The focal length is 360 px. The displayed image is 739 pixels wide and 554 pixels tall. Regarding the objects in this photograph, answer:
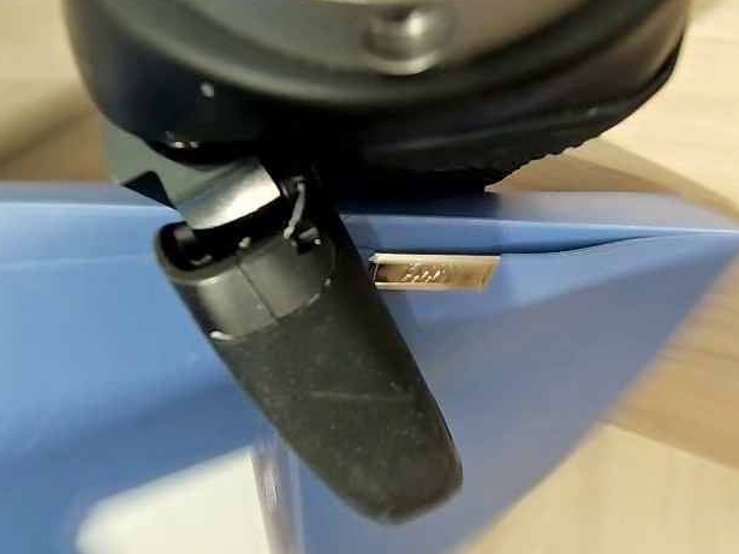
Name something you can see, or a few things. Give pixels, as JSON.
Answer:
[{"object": "small metal label clip", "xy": [434, 272]}]

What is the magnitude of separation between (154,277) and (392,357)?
48 millimetres

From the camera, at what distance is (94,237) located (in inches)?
2.51

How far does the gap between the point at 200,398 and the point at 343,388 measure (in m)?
0.045

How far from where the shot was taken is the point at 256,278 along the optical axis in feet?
0.185

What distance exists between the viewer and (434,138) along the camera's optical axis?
58 mm

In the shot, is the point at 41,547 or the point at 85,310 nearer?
the point at 85,310

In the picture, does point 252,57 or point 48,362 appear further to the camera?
point 48,362

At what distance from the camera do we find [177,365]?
0.271ft

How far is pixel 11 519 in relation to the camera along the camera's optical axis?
8.5cm

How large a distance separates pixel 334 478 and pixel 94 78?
0.078 meters

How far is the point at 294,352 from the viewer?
0.202 ft

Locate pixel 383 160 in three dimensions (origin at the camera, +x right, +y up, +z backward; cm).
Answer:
(0.2, 2.1, -6.5)

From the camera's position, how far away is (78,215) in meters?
0.061

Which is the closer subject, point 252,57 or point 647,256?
point 252,57

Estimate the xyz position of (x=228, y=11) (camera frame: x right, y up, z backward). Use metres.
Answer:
(-0.015, 0.028, -0.040)

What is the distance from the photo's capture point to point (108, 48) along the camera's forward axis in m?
0.043

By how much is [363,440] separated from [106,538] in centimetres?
8.6
